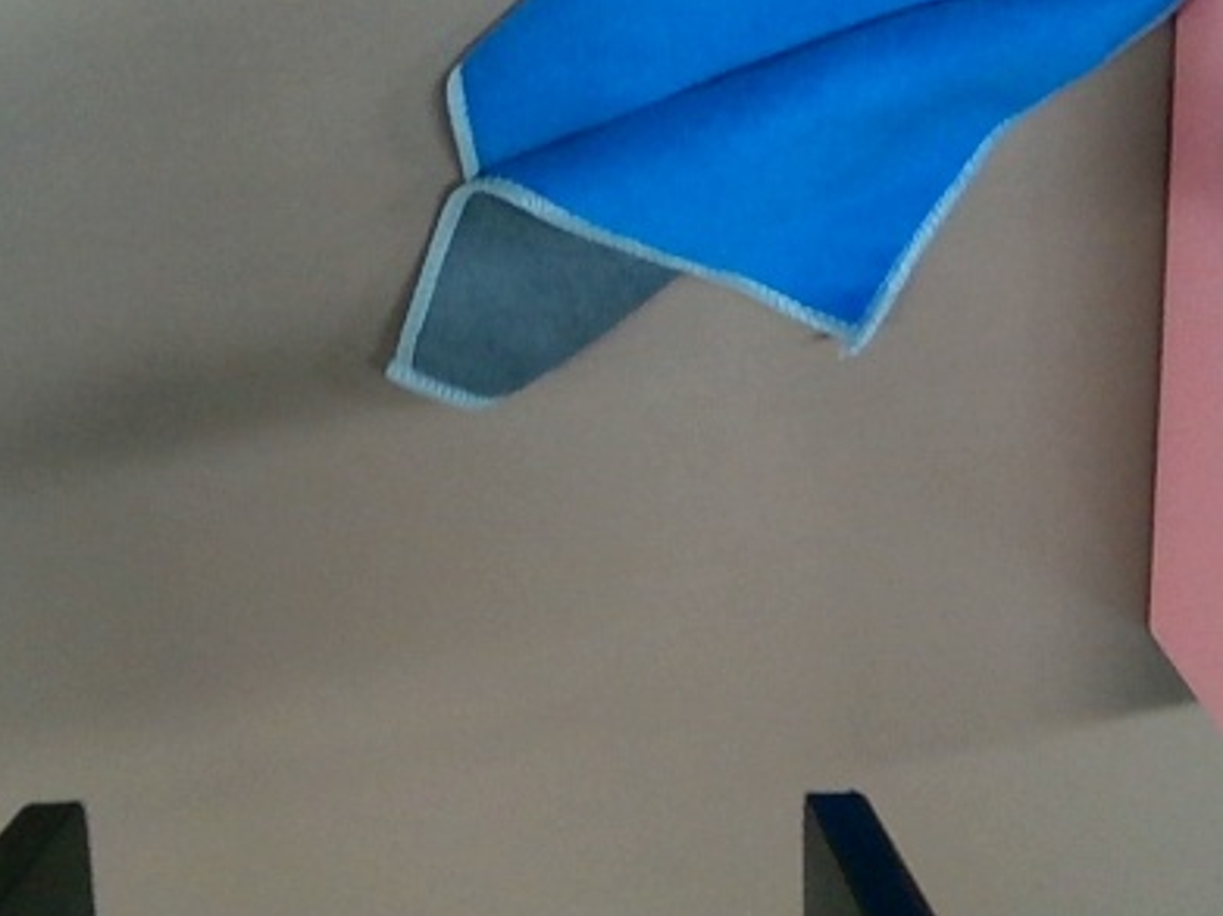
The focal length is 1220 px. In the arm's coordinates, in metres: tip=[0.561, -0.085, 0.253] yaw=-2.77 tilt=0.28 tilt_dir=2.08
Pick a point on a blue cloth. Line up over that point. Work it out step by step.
Blue cloth: pixel (752, 95)
Going straight down, the gripper lands at: (459, 266)
Gap right in the image ≈ 0.092 m
Gap up in the image ≈ 0.053 m
Image right, in the arm's axes = (cos(yaw), sin(yaw)) = (cos(-2.77), sin(-2.77)) = (-0.932, -0.363)
Image up, in the arm's axes = (-sin(yaw), cos(yaw)) = (0.363, -0.932)
Move = gap right × image right + gap up × image up = 0.092 × (-0.932, -0.363) + 0.053 × (0.363, -0.932) = (-0.067, -0.083) m
Target = tip + move = (0.561, -0.085) + (-0.067, -0.083) = (0.494, -0.168) m
Length of the move = √((-0.067)² + (-0.083)²) = 0.107 m
Already lined up (within 0.02 m)? 0.107 ≥ 0.02, so no
